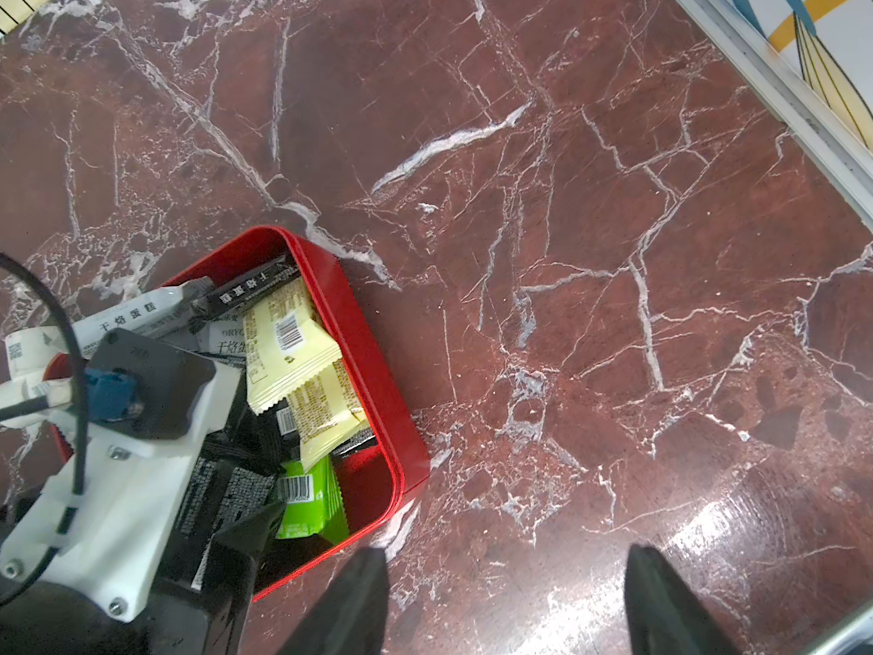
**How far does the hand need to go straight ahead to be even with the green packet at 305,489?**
137 mm

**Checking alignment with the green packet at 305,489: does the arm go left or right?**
left

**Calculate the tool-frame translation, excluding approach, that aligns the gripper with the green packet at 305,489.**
left by 121 mm, down by 125 mm

